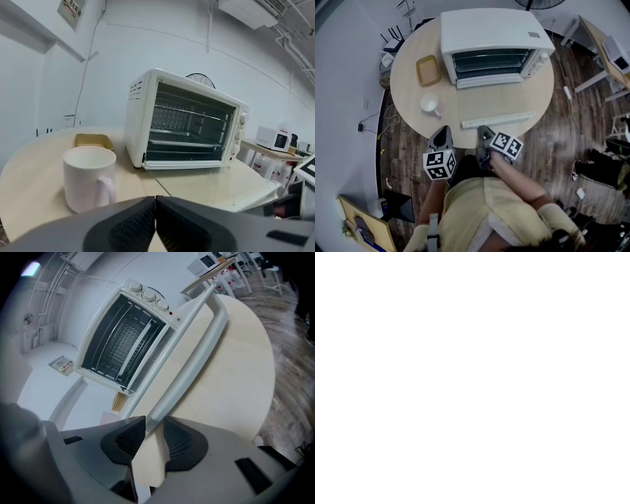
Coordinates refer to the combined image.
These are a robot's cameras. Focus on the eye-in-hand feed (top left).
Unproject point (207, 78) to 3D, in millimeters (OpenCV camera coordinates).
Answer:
(593, -571, 1414)

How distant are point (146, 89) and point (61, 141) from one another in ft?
1.323

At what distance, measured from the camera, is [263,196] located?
0.878 ft

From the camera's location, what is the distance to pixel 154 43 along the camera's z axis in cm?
170.4

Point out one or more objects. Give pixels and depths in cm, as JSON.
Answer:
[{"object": "oven", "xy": [185, 124], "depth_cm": 62.9}]

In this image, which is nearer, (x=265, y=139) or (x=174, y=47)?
(x=265, y=139)

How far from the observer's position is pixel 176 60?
1785 mm

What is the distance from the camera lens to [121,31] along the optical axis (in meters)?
1.599

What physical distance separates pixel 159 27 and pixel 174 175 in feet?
6.987

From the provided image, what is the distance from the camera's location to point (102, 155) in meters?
0.189

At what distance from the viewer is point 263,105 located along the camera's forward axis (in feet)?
6.982

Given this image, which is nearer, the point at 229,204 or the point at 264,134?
the point at 229,204

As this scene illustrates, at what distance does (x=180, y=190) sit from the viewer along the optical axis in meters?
0.267

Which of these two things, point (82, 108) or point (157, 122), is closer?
point (157, 122)

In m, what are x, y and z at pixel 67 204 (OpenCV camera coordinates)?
(-0.148, 0.126, 0.155)

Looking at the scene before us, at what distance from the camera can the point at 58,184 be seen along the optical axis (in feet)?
0.630

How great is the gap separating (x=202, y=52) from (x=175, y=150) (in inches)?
78.93

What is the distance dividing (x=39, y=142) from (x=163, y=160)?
44.8 centimetres
